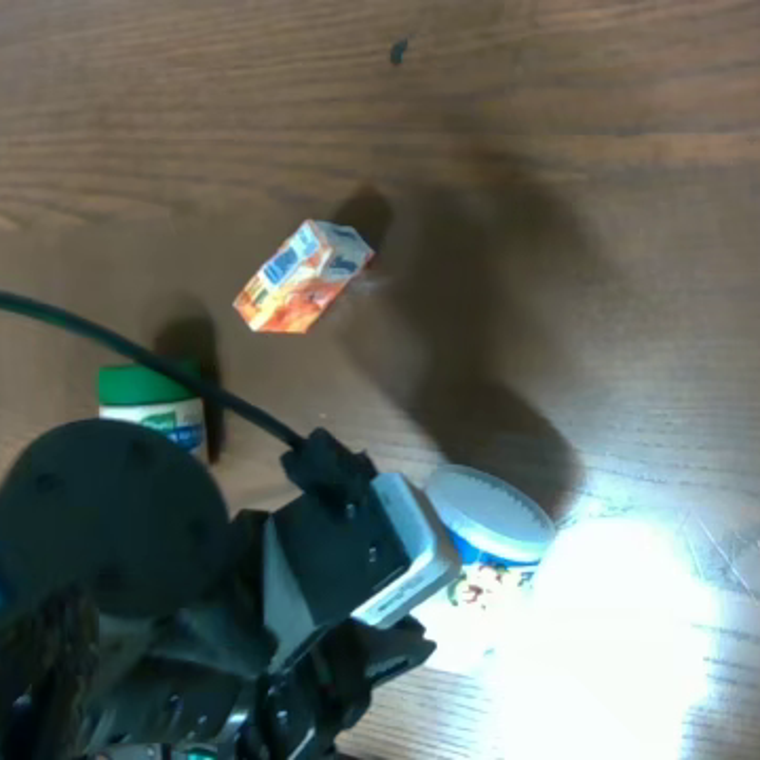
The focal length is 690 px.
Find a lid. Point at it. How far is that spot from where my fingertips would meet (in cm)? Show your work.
Where the fingertips would meet: pixel (429, 628), depth ~ 9.5 cm
Lid: pixel (490, 514), depth ~ 36.6 cm
Ahead = object depth - fingertip depth = 36.6 - 9.5 = 27.1 cm
Right of the fingertips ~ 3.2 cm
Down from the fingertips ~ 3.8 cm
Total distance = sqrt(ahead**2 + right**2 + down**2) = sqrt(27.1**2 + 3.2**2 + 3.8**2) = 27.6 cm
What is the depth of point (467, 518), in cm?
35.5
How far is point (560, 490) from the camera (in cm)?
39.9
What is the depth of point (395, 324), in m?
0.428
